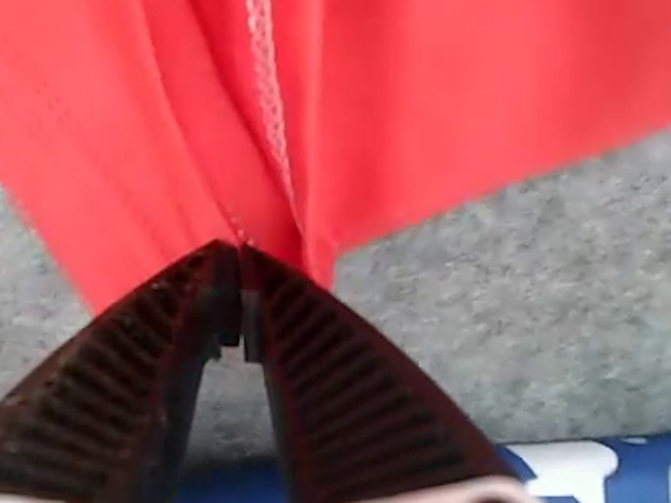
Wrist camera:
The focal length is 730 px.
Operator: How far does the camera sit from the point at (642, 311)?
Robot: About 16.8 centimeters.
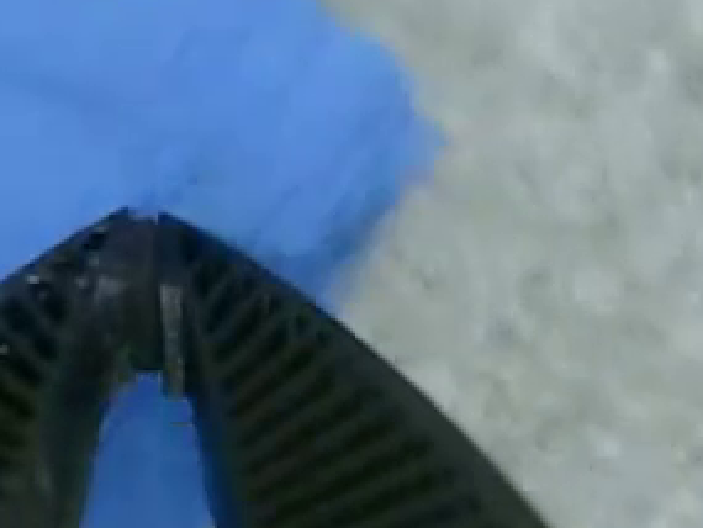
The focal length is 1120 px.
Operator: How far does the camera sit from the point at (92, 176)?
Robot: About 14.2 centimeters.
